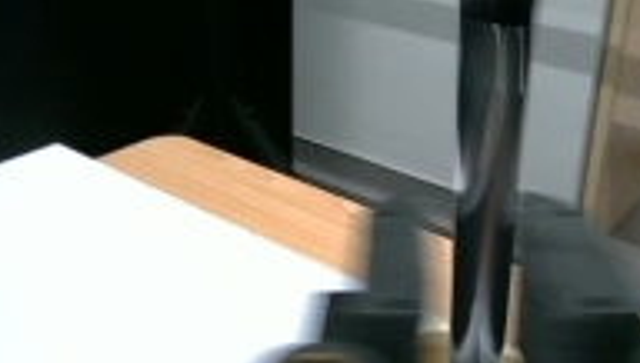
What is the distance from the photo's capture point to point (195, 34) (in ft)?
5.114

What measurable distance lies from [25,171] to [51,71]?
1.030m

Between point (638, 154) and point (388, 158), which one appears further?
point (388, 158)

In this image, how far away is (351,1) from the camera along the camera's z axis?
5.442ft

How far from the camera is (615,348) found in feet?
0.240

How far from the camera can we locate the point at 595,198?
1407 mm

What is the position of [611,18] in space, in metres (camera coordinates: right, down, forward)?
(0.524, -0.294, 1.255)

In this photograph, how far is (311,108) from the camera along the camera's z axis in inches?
73.85

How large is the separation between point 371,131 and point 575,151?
1.735 ft

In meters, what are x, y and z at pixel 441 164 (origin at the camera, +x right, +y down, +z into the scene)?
(0.281, -0.038, 1.640)

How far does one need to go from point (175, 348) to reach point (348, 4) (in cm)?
141.0

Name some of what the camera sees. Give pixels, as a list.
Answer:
- thin black pen (481, 224)

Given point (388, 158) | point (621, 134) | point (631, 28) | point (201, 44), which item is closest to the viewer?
point (631, 28)

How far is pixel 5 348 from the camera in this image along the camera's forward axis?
0.354 m

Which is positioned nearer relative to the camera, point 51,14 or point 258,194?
point 258,194

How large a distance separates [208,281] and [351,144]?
1.437 meters

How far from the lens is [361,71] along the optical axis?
5.608 feet

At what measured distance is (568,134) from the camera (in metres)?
1.388
